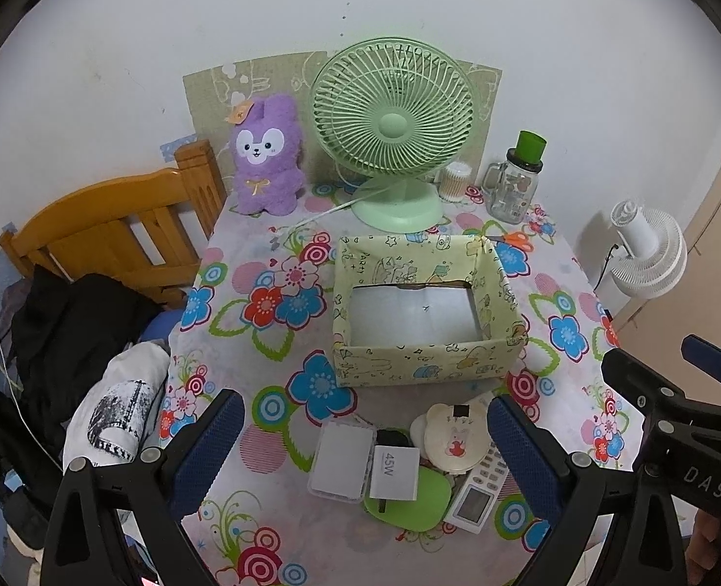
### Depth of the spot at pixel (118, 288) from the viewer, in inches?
27.2 inches

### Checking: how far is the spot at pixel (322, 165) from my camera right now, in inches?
22.9 inches

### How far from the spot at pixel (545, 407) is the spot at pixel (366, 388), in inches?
9.4 inches

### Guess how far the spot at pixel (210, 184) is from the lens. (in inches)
20.8 inches

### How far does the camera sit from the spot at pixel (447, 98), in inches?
11.2 inches

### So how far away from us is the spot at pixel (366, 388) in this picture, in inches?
13.5 inches

